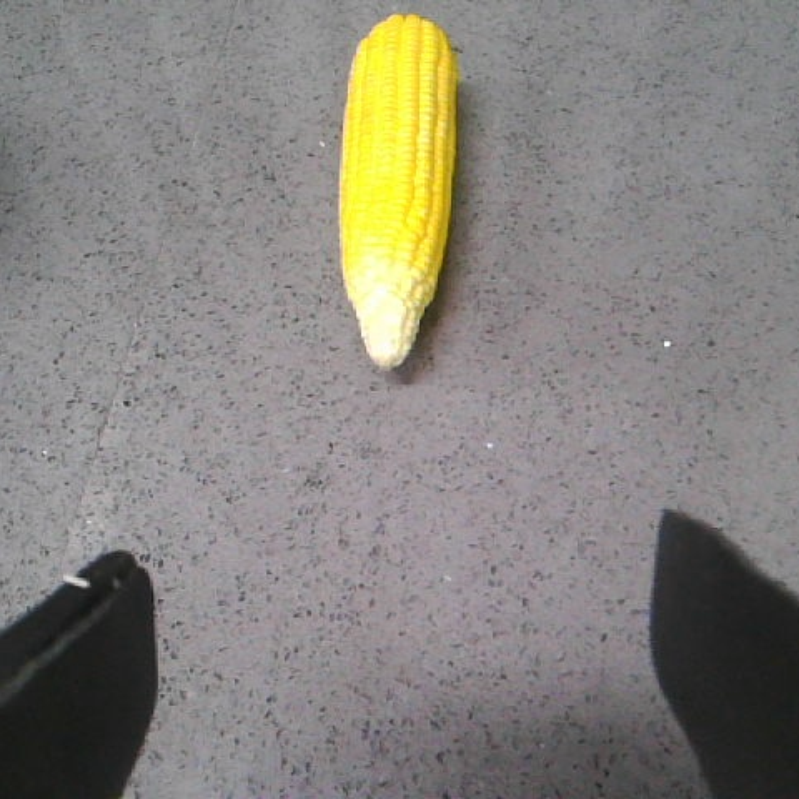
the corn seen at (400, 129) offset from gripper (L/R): 0.2 cm left
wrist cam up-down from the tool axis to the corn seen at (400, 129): 4.9 cm up
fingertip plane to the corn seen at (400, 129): 25.9 cm
